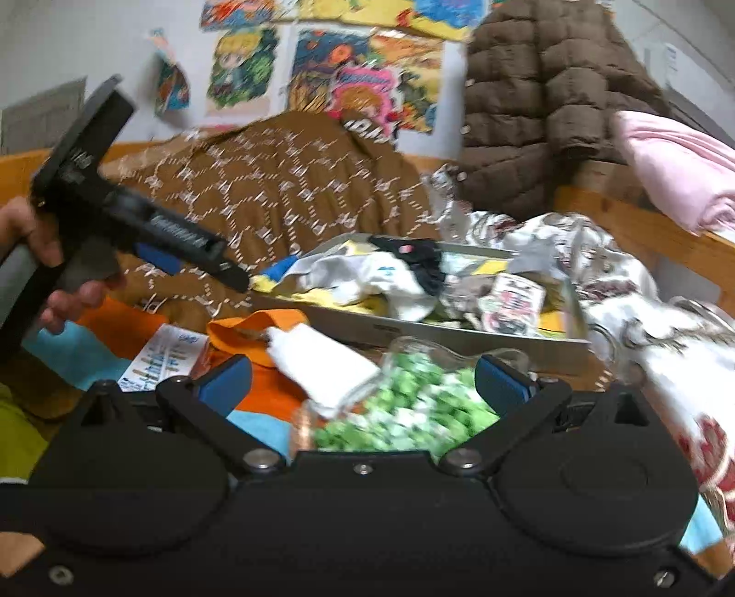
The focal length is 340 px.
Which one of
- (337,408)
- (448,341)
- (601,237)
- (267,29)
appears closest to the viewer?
(337,408)

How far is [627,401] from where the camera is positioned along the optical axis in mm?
75

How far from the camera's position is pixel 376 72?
1.084 m

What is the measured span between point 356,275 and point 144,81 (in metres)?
1.455

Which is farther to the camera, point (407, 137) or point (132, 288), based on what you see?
point (407, 137)

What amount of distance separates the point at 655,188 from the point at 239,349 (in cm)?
67.1

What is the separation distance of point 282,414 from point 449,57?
1.338m

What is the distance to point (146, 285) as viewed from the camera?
1.179 feet

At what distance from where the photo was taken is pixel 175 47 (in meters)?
0.965

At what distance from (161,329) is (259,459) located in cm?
29.8

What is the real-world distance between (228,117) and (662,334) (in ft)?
4.632

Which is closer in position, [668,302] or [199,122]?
[668,302]

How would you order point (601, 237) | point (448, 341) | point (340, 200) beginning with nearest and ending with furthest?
point (448, 341) → point (601, 237) → point (340, 200)

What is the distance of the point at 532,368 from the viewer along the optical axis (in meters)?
0.314

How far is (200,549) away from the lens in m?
0.034

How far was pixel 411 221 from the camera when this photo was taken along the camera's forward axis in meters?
0.666

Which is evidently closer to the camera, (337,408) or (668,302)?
(337,408)

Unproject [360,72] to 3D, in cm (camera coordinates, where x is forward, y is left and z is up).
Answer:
(108.0, 5.7, 81.9)

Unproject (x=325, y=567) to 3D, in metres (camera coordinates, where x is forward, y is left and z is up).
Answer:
(0.034, 0.007, -0.037)

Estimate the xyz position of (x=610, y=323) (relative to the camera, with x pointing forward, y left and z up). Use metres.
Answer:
(0.314, -0.260, -0.034)

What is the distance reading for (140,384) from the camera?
21.7 cm

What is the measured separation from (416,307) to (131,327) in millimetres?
316

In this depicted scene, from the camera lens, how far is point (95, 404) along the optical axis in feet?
0.216
